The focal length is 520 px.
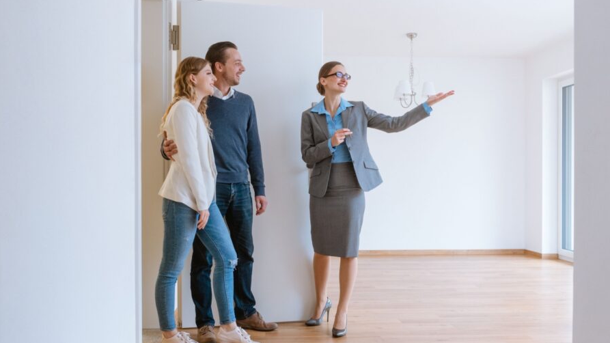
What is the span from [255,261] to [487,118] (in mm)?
4221

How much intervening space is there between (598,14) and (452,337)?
1701 mm

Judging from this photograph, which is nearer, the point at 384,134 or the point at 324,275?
the point at 324,275

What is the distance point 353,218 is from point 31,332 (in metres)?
1.97

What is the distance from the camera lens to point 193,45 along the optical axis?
2.81 m

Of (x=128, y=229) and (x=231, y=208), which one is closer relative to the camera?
(x=128, y=229)

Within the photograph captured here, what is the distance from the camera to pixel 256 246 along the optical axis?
287 centimetres

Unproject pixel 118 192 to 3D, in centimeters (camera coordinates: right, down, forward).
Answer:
(-51, 6, 142)

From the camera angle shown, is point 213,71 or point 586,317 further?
point 213,71

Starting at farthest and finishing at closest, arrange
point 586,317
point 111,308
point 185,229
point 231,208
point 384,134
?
point 384,134
point 231,208
point 185,229
point 586,317
point 111,308

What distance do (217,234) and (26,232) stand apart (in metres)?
1.52

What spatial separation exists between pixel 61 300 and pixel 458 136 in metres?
5.61

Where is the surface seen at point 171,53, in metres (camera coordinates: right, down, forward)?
(-0.72, -0.63, 2.82)

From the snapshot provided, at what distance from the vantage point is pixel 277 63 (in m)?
2.89

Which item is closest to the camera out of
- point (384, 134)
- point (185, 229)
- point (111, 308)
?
point (111, 308)

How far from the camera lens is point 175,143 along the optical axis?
2.27m

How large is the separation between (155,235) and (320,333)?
3.33ft

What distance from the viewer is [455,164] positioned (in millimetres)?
6113

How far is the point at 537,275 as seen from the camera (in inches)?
185

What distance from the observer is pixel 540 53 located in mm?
5866

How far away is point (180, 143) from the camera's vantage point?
2202 millimetres

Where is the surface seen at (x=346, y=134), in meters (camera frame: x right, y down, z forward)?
(0.21, -0.19, 2.62)

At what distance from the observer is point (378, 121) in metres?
2.86
